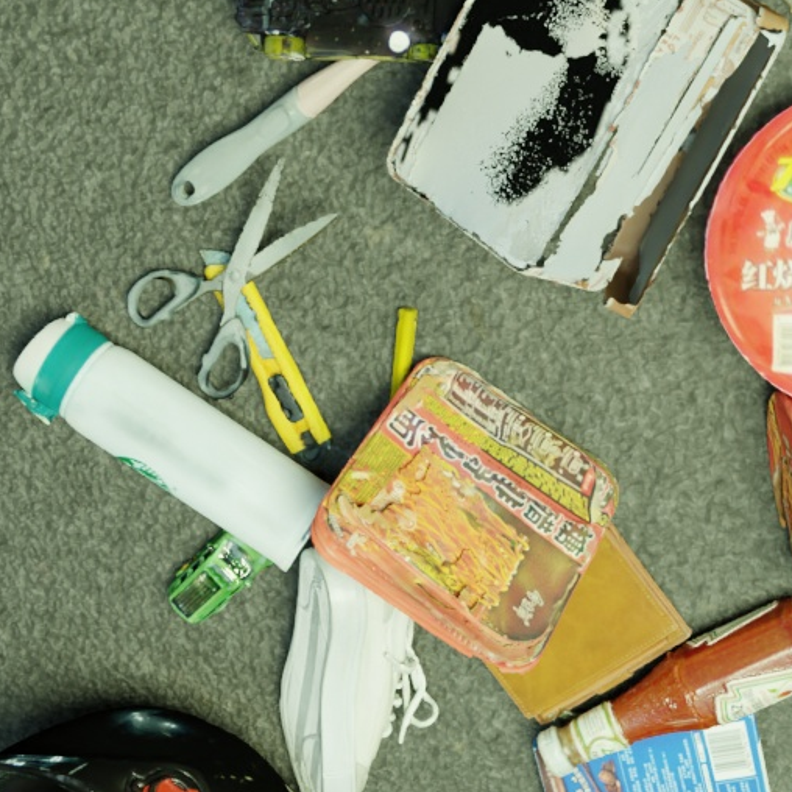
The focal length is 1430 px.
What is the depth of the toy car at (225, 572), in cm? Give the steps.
Edges: (175, 611), (247, 545)
Real size parallel to the image plane ≈ 6.9 cm
Apparent size = √((247 − 175)² + (611 − 545)²) = 98 px
Depth = focal length × real size / apparent size = 1430 × 6.9 / 98 = 100.7 cm
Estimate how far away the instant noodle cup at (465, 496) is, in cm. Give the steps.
Edges: (363, 438), (576, 585)
Real size parallel to the image plane ≈ 16.5 cm
Apparent size = √((576 − 363)² + (585 − 438)²) = 259 px
Depth = focal length × real size / apparent size = 1430 × 16.5 / 259 = 91.1 cm
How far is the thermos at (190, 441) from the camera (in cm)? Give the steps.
Edges: (26, 343), (308, 535)
Real size parallel to the image plane ≈ 22.9 cm
Apparent size = √((308 − 26)² + (535 − 343)²) = 341 px
Depth = focal length × real size / apparent size = 1430 × 22.9 / 341 = 96.0 cm
